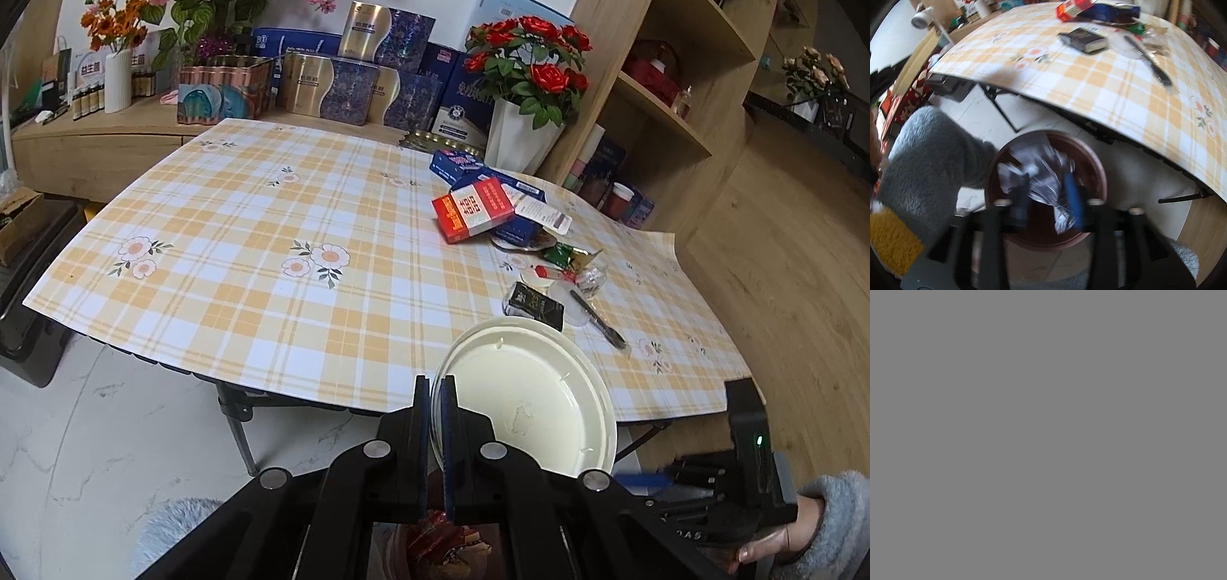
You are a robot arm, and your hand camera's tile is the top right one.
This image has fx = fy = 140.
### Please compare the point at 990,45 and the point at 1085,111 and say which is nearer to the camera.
The point at 1085,111.

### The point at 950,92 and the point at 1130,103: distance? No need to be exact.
113 cm.

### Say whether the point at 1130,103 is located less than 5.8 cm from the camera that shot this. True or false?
False.

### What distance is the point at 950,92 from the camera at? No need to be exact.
80 cm.

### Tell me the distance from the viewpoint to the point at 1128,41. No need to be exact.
14 cm.

